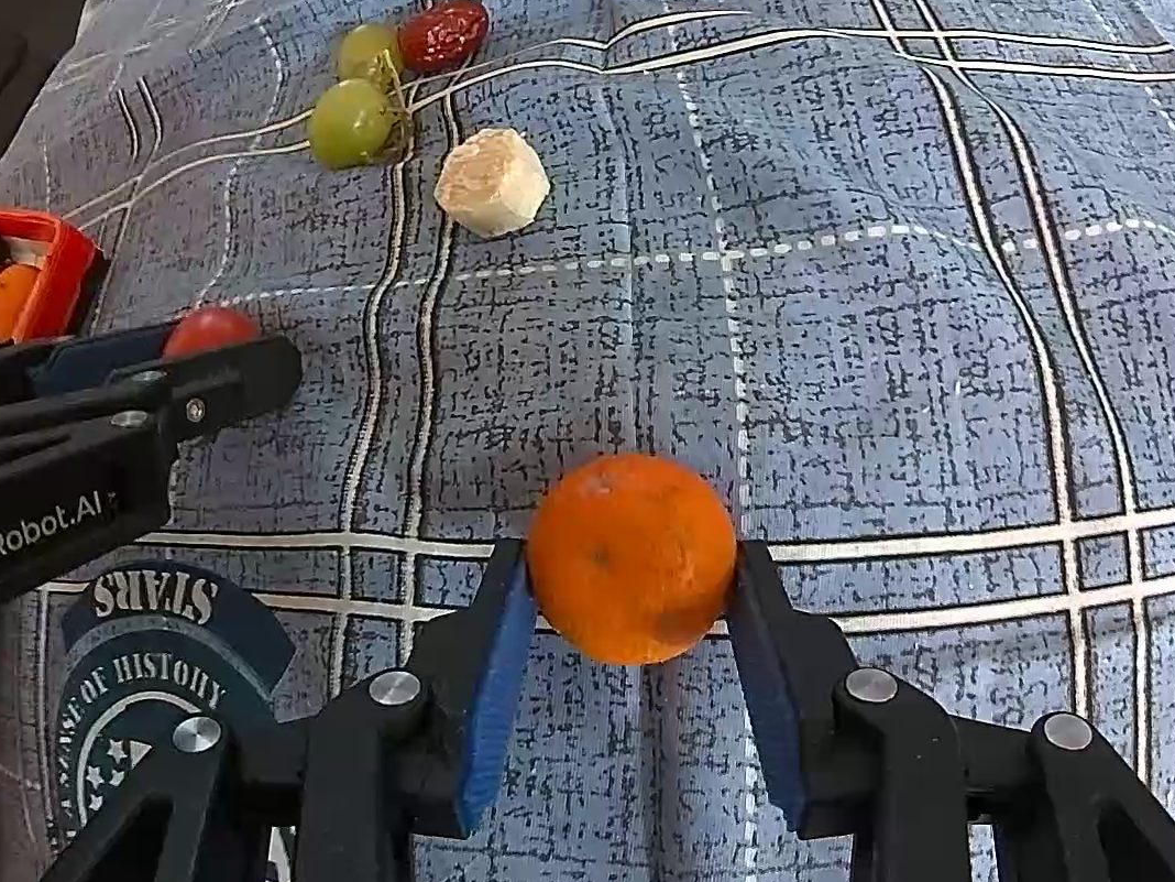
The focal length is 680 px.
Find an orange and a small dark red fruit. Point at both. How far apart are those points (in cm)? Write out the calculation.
Orange: at (629, 548), depth ≈ 10.4 cm
Small dark red fruit: at (440, 36), depth ≈ 19.2 cm
Gap across the image ≈ 15.0 cm
Depth gap = 19.2 - 10.4 = 8.8 cm
Distance = √(gap across the image² + depth gap²) = √(15.0² + 8.8²) = 17.4 cm
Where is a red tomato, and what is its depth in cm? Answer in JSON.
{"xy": [213, 325], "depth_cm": 15.0}
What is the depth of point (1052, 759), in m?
0.059
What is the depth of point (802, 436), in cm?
13.5
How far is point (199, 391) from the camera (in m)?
0.124
